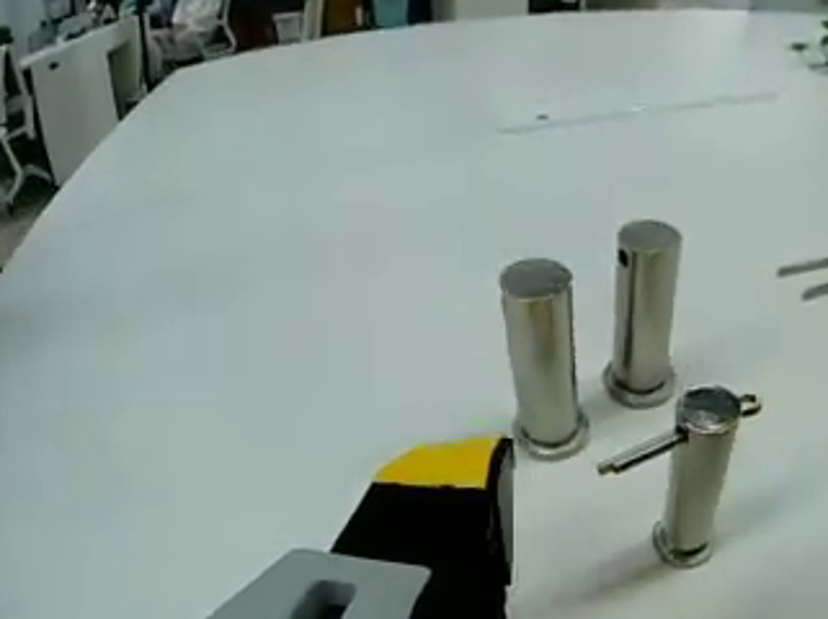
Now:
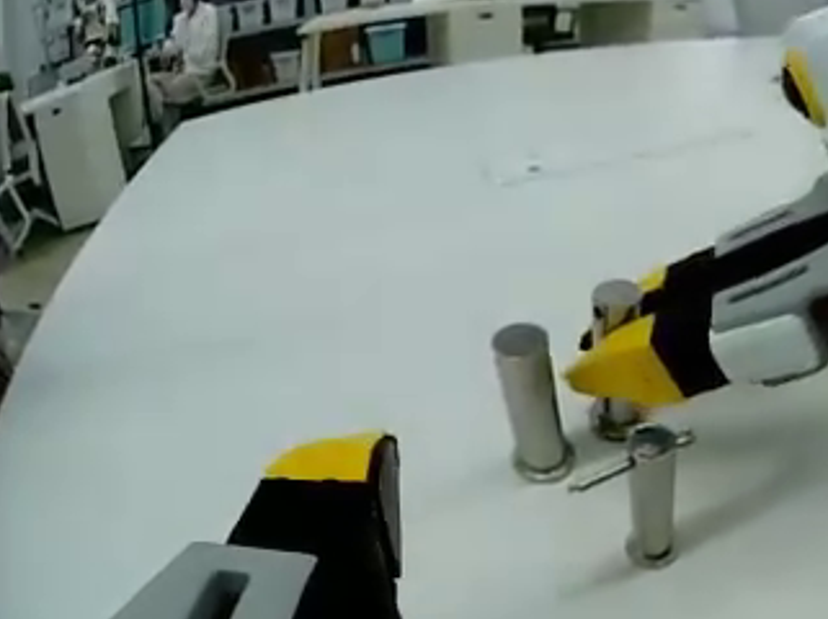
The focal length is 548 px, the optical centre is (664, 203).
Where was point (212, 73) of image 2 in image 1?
[213, 31]
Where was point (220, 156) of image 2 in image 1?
[212, 100]
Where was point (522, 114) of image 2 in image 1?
[530, 67]
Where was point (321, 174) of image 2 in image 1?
[315, 118]
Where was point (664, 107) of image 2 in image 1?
[679, 67]
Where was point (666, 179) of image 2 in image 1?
[684, 135]
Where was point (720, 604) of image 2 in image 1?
[764, 609]
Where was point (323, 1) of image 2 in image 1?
out of view
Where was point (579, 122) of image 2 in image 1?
[590, 77]
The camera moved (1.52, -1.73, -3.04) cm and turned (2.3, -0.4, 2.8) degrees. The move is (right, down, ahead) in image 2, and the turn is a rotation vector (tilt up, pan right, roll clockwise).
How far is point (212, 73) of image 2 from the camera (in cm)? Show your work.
Same point in image 1: (213, 31)
Lens distortion: too large to triangulate
Depth by eye ~ 281.5 cm
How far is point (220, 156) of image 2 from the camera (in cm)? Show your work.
Same point in image 1: (212, 100)
Lens distortion: too large to triangulate
Depth by eye ~ 51.8 cm
